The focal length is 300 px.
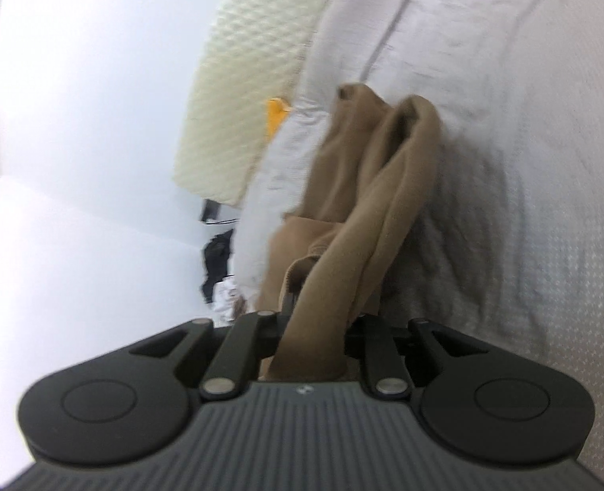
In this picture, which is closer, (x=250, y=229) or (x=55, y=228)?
(x=250, y=229)

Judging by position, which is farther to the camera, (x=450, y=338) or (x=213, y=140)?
(x=213, y=140)

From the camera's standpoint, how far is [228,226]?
5.114 feet

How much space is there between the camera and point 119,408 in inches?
1.75

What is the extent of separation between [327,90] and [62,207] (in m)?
1.67

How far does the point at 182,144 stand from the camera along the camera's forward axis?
3.777 feet

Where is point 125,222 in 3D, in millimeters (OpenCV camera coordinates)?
(-1035, -122, 1497)

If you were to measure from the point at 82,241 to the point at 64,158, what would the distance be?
1.604 ft

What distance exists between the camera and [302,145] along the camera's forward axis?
2.588 feet

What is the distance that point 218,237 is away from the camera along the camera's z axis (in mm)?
1581

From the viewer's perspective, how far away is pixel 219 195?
1.33 metres

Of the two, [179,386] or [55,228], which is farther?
[55,228]

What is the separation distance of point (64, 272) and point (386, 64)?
1.74 meters

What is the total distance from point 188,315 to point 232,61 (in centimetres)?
122.4

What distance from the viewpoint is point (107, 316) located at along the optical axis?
1259mm

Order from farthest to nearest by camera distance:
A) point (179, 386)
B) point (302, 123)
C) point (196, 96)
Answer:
point (196, 96), point (302, 123), point (179, 386)

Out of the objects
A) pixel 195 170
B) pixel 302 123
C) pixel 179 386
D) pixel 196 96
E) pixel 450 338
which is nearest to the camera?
pixel 179 386

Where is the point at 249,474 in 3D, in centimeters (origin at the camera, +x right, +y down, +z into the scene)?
(-0.9, 3.8, 3.7)

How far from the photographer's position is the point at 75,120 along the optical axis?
103.4 cm

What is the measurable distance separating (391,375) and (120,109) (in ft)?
4.75

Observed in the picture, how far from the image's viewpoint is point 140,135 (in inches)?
44.90

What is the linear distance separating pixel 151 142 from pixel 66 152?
57.7cm

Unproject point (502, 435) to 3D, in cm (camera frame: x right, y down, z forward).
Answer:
(3.8, 3.7, 3.7)
